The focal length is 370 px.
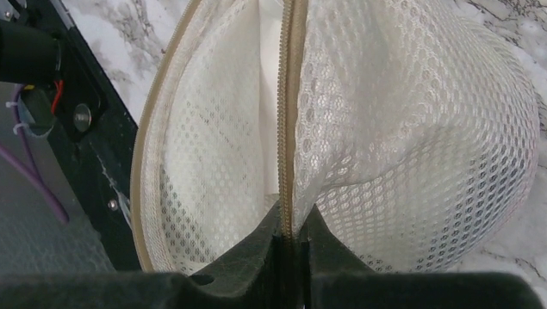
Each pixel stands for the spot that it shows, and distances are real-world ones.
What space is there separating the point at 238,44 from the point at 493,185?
0.433 feet

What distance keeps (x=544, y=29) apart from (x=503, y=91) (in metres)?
0.09

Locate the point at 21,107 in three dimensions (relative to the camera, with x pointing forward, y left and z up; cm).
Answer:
(49.8, 31.2, 5.9)

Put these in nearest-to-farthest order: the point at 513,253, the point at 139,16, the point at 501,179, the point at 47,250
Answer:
the point at 501,179 < the point at 513,253 < the point at 139,16 < the point at 47,250

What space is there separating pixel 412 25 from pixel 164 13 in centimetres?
28.7

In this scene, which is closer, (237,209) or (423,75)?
(423,75)

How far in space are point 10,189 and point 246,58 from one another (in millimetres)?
485

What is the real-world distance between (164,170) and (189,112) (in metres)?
0.03

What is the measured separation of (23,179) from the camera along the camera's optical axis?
1.661 ft

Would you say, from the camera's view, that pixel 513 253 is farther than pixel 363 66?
Yes

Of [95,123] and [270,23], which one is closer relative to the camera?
[270,23]

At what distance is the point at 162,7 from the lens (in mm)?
360

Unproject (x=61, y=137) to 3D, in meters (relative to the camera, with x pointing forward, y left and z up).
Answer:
(0.454, 0.242, 0.020)

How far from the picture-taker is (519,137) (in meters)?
0.15

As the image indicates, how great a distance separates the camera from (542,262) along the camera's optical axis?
0.20m

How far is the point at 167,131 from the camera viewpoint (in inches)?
7.10

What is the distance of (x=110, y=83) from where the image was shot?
40.9cm

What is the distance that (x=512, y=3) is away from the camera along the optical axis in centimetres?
20.3

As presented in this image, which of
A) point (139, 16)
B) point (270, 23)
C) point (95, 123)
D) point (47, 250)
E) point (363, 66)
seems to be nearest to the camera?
point (363, 66)

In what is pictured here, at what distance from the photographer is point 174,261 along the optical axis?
0.18m

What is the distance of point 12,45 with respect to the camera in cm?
39.3

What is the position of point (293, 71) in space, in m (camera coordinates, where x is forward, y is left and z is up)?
(0.105, -0.006, 0.023)

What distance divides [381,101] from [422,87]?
19 mm
